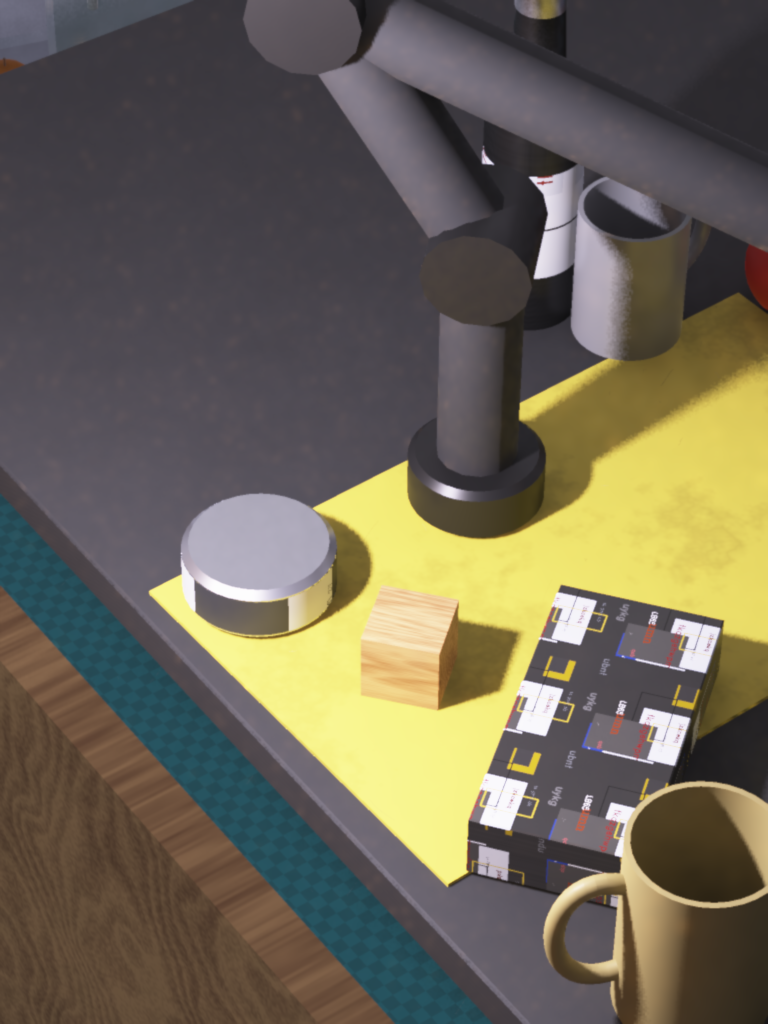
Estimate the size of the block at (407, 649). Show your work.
True span ≈ 6.0 cm
Edge pixels: (397, 702), (420, 592)
Span in the image = √((420 - 397)² + (702 - 592)²) = 112 px
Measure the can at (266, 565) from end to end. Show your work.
True span ≈ 8.3 cm
Edge pixels: (182, 565), (336, 565)
Span in the image = 336 - 182 = 154 px
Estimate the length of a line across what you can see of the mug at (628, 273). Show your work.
True span ≈ 6.7 cm
Edge pixels: (575, 258), (684, 289)
Span in the image = √((684 - 575)² + (289 - 258)²) = 113 px
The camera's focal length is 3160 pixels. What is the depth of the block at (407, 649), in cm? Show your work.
Distance = focal length × true span / span in the image = 3160 × 6.0 / 112 = 169.3 cm
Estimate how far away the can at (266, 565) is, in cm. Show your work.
Distance = focal length × true span / span in the image = 3160 × 8.3 / 154 = 170.3 cm
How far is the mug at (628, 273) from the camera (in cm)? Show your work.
Distance = focal length × true span / span in the image = 3160 × 6.7 / 113 = 187.4 cm
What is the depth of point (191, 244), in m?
1.97
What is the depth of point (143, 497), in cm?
179.9
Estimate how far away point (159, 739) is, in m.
2.95
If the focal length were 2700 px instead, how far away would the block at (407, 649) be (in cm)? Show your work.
Distance = focal length × true span / span in the image = 2700 × 6.0 / 112 = 144.6 cm
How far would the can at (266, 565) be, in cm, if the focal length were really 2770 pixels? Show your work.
Distance = focal length × true span / span in the image = 2770 × 8.3 / 154 = 149.3 cm
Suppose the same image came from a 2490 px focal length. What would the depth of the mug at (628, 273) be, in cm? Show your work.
Distance = focal length × true span / span in the image = 2490 × 6.7 / 113 = 147.6 cm
